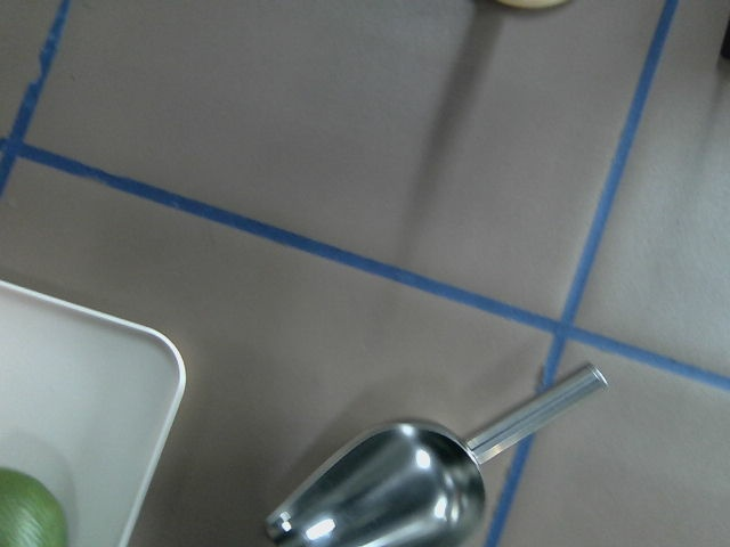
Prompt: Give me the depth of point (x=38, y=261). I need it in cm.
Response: 35.4 cm

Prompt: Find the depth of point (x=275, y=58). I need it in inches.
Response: 14.5 in

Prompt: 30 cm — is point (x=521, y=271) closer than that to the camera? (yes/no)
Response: no

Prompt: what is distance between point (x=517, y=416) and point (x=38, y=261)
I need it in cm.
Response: 33.1 cm

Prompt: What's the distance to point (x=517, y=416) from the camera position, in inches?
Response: 13.1 in

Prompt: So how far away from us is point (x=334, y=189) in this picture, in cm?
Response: 37.2 cm

